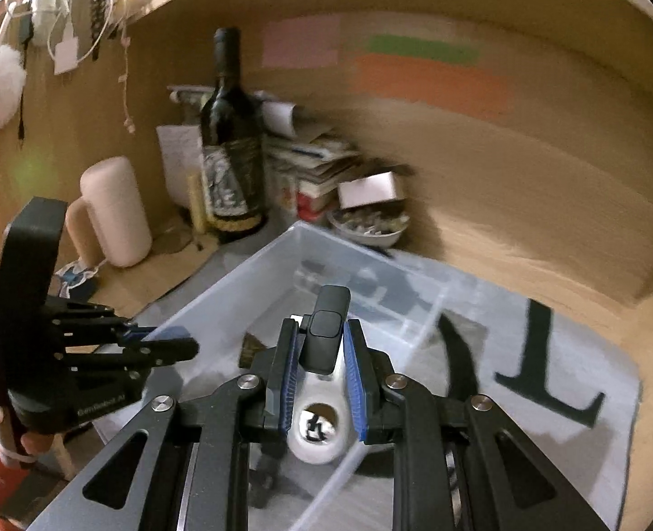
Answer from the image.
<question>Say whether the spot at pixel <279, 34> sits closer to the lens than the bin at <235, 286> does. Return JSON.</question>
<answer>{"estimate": false}</answer>
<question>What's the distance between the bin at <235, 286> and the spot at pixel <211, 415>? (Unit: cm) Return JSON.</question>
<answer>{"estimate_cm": 17.8}</answer>
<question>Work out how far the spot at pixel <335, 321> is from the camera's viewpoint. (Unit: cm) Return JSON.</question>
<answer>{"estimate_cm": 12.7}</answer>
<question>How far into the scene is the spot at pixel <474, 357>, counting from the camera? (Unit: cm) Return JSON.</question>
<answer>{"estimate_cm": 25.1}</answer>
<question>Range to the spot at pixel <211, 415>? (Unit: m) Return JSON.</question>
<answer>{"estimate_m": 0.063}</answer>
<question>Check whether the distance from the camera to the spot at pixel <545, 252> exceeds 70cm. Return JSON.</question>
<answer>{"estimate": false}</answer>
